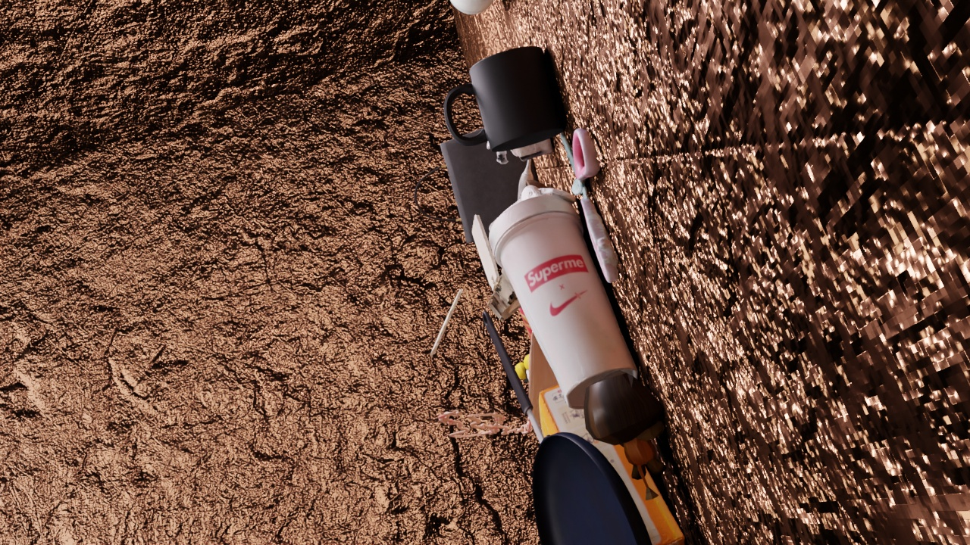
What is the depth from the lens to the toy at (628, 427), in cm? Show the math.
Opposite edges: (589, 386), (661, 471)
True size across the view ≈ 8.9 cm
Size in pixels = √((661 − 589)² + (471 − 386)²) = 111 px
Focal length ≈ 700 px
Depth = focal length × true size ÷ size in pixels = 700 × 8.9 ÷ 111 = 56.1 cm
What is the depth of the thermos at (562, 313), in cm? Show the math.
Opposite edges: (518, 199), (606, 376)
True size across the view ≈ 18.8 cm
Size in pixels = √((606 − 518)² + (376 − 199)²) = 198 px
Depth = focal length × true size ÷ size in pixels = 700 × 18.8 ÷ 198 = 66.5 cm
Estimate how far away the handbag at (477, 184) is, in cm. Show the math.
Opposite edges: (471, 144), (471, 242)
True size across the view ≈ 15.8 cm
Size in pixels = 242 − 144 = 98 px
Depth = focal length × true size ÷ size in pixels = 700 × 15.8 ÷ 98 = 112.9 cm
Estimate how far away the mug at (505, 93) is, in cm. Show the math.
Opposite edges: (445, 120), (559, 86)
True size across the view ≈ 11.2 cm
Size in pixels = √((559 − 445)² + (120 − 86)²) = 119 px
Depth = focal length × true size ÷ size in pixels = 700 × 11.2 ÷ 119 = 65.9 cm
